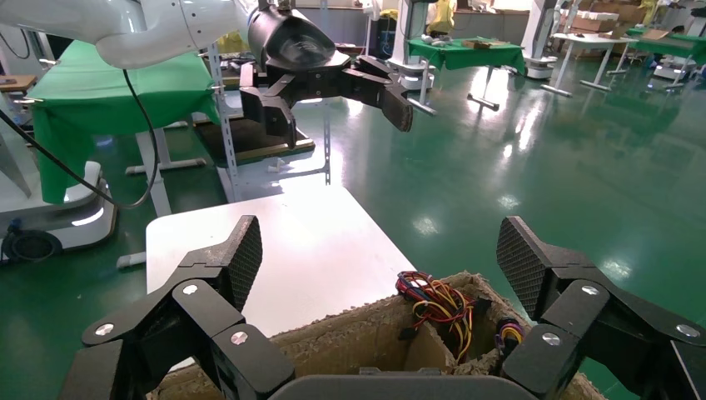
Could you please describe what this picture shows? A robot gripper's view of a workshop with a shiny green floor, showing a cardboard box holding colourful wires beside a white tabletop, with another robot arm and green-covered tables beyond.
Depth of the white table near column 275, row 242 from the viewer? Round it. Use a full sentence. The distance between the lens and the white table near column 275, row 242 is 3 feet.
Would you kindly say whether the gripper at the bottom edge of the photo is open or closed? The gripper is open.
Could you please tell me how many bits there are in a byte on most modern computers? Eight bits
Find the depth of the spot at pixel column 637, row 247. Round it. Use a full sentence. The camera is separated from the spot at pixel column 637, row 247 by 7 feet.
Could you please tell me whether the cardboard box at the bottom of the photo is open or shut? It is open.
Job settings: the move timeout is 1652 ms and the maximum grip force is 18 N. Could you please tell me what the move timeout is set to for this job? 1652 ms
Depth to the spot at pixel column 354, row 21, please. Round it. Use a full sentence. The z-distance from the camera to the spot at pixel column 354, row 21 is 17 feet.
